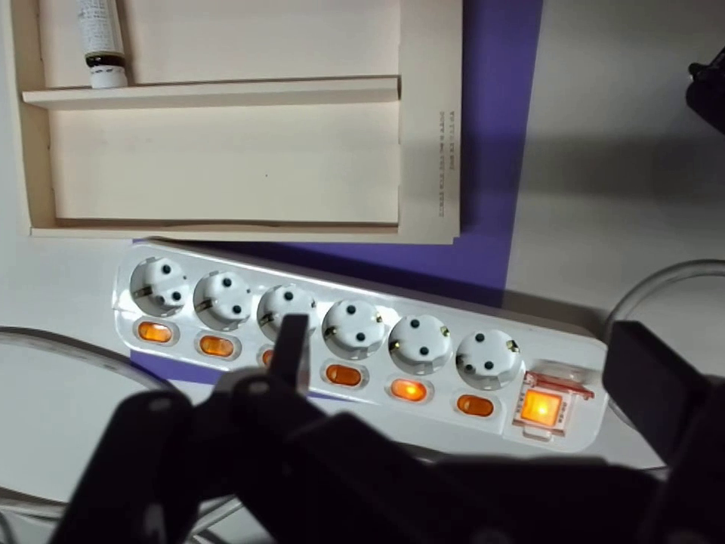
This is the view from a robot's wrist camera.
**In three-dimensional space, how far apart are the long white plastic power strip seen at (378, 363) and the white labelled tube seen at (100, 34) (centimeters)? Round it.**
That's roughly 27 centimeters.

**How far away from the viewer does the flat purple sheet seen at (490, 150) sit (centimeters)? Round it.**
Roughly 36 centimeters from the viewpoint.

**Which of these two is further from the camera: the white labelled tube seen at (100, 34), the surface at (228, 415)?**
The white labelled tube seen at (100, 34).

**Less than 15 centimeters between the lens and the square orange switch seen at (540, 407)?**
no

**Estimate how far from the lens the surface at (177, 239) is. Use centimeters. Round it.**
It's 36 centimeters away.

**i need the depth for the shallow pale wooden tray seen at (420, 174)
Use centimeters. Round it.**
Roughly 33 centimeters.

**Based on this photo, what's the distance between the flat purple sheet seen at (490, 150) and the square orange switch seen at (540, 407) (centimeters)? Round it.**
About 16 centimeters apart.

